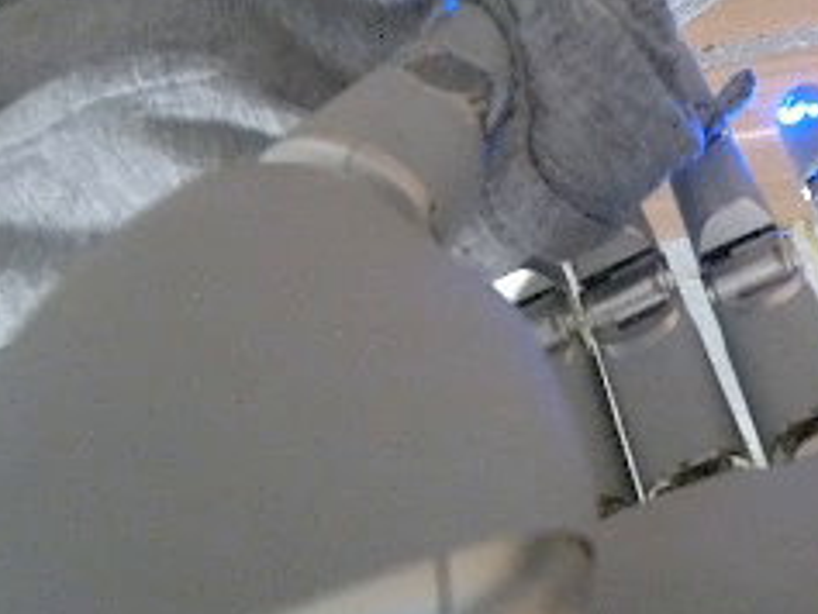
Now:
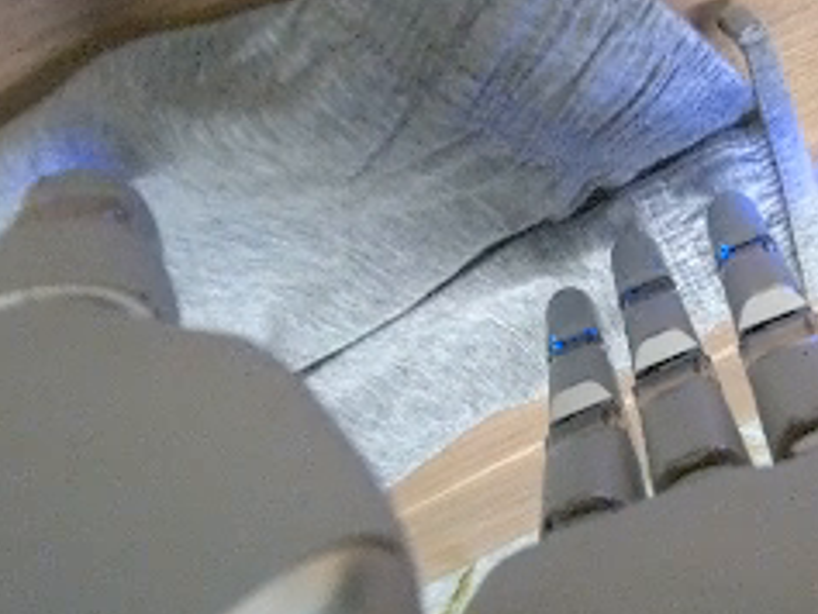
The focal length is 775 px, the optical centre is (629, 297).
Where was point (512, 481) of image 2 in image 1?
hidden
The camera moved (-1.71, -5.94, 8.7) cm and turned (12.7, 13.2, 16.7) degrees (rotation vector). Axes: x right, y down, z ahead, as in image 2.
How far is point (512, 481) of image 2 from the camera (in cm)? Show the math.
Match in image 1: hidden, so can't triangulate
Depth ≈ 46.4 cm
